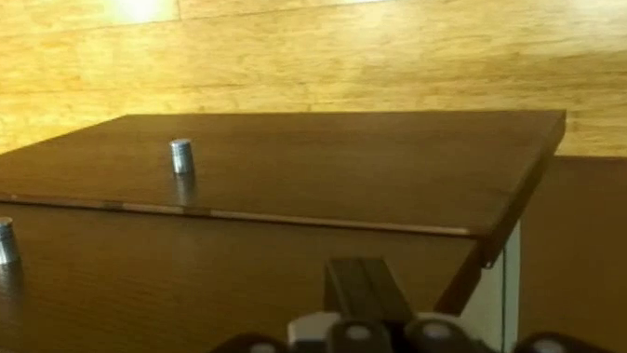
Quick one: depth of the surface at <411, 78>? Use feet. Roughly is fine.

4

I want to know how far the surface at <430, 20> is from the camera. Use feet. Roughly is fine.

4

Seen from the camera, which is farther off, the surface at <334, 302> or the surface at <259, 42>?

surface at <259, 42>

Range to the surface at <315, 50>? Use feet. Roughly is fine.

5

